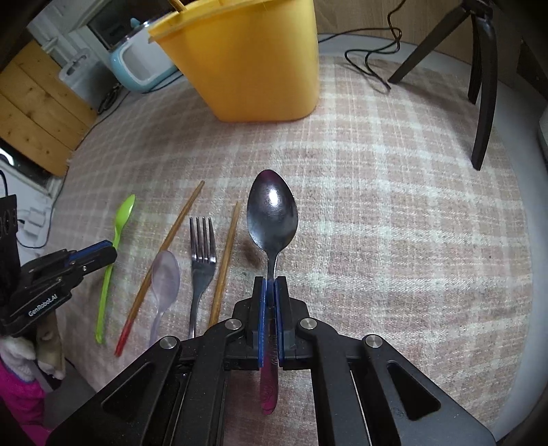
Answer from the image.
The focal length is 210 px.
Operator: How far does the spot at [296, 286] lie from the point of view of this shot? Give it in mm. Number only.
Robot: 148
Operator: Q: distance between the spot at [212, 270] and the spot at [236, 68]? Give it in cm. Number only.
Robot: 16.9
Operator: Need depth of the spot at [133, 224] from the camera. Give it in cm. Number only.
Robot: 21.0
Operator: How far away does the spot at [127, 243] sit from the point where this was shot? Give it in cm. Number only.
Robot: 20.4
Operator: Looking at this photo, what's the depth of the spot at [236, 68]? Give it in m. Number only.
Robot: 0.135
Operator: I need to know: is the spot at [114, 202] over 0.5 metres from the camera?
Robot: no
